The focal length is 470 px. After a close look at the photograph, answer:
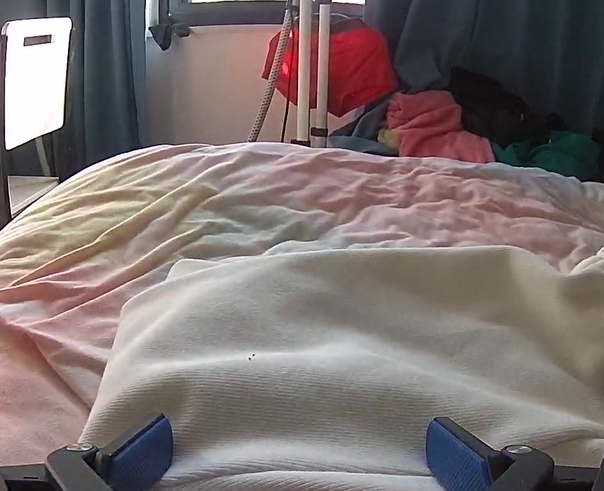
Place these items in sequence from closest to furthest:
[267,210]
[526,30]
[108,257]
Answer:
[108,257], [267,210], [526,30]

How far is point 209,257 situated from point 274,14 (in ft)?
4.89

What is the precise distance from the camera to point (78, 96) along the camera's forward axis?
64.38 inches

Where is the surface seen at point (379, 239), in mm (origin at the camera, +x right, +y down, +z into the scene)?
(75, -7, 463)

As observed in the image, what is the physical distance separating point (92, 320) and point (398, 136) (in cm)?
123.4

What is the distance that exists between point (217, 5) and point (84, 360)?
1713mm

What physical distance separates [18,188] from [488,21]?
169.8 cm

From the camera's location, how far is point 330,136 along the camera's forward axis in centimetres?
153.7

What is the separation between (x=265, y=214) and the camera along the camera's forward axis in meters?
0.48

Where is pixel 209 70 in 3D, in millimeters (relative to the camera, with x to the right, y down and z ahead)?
(-351, -686, 1734)

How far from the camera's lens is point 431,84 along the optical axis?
1491 mm

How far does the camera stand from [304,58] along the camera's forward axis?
1186mm

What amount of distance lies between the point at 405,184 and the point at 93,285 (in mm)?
398

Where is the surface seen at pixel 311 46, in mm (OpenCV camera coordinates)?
(26, -566, 1262)

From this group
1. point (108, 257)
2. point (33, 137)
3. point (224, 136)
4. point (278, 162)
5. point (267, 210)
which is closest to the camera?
point (108, 257)

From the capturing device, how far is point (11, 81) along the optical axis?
1036 millimetres

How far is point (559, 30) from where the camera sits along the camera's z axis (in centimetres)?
141.5

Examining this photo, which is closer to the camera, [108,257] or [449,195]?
[108,257]

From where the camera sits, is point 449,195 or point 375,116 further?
point 375,116

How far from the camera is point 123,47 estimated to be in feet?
5.28

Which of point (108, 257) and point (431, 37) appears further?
point (431, 37)

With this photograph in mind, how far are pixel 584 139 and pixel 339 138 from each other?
77.5 cm

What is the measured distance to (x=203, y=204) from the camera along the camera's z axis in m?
0.49
